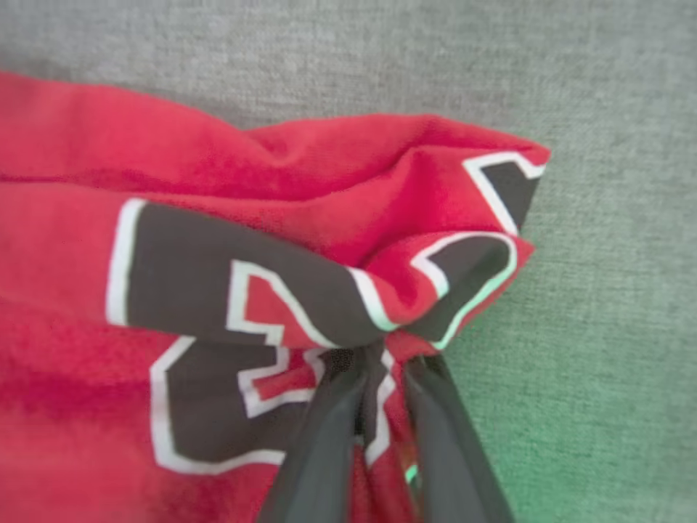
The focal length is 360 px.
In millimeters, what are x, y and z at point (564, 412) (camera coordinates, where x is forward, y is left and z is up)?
(86, -54, -38)

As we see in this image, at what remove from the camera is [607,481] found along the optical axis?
86 millimetres

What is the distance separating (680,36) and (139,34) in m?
0.128

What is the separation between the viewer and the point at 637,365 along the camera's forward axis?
0.266ft

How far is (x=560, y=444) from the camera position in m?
0.087

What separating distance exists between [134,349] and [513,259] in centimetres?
9.6

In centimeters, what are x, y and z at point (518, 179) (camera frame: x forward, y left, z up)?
(7.6, -3.7, 1.8)

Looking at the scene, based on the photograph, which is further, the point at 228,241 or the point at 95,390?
the point at 95,390

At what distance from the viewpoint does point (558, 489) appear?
0.089 metres

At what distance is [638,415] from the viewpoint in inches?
3.25

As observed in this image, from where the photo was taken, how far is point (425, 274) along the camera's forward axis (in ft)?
0.237

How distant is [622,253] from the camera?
0.259 ft

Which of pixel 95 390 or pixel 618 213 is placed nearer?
pixel 618 213

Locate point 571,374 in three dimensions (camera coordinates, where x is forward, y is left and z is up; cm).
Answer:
(8.4, -5.5, -2.8)

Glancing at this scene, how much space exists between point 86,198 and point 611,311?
12.4cm

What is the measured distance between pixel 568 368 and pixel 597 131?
57 millimetres

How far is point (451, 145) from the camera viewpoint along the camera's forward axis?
7.8 cm

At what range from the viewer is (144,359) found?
0.318 ft

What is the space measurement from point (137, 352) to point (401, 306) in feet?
0.233

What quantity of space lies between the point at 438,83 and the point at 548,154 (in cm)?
3.0
